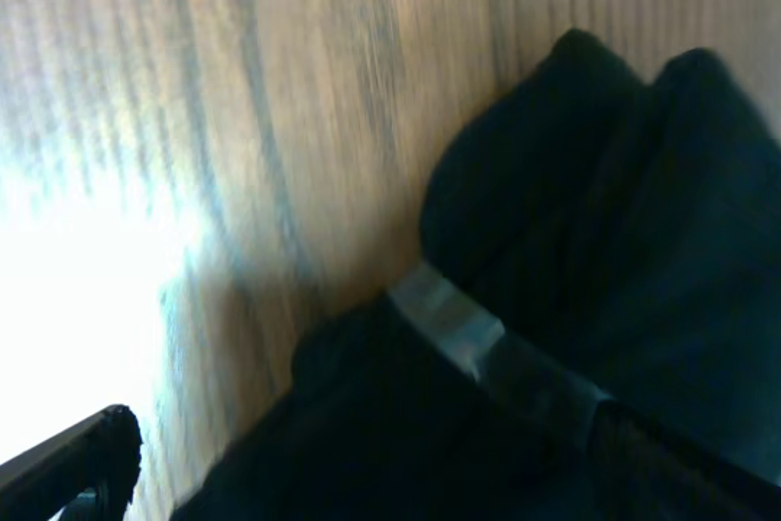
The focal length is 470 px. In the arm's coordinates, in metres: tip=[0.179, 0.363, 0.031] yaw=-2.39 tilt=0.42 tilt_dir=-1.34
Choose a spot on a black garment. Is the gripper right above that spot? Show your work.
Black garment: at (618, 223)
Spot straight below the gripper: (341, 413)
Gap right in the image ≈ 0.058 m
Gap up in the image ≈ 0.042 m
Image right, in the arm's axes = (cos(yaw), sin(yaw)) = (cos(-2.39), sin(-2.39)) = (-0.731, -0.683)
Image up, in the arm's axes = (-sin(yaw), cos(yaw)) = (0.683, -0.731)
Move = gap right · image right + gap up · image up = 0.058 · (-0.731, -0.683) + 0.042 · (0.683, -0.731) = (-0.014, -0.070) m
Goal = tip + move = (0.179, 0.363) + (-0.014, -0.070) = (0.165, 0.293) m
Distance to move = √((-0.014)² + (-0.070)²) = 0.071 m
Lined up (within 0.02 m)? 0.071 ≥ 0.02, so no
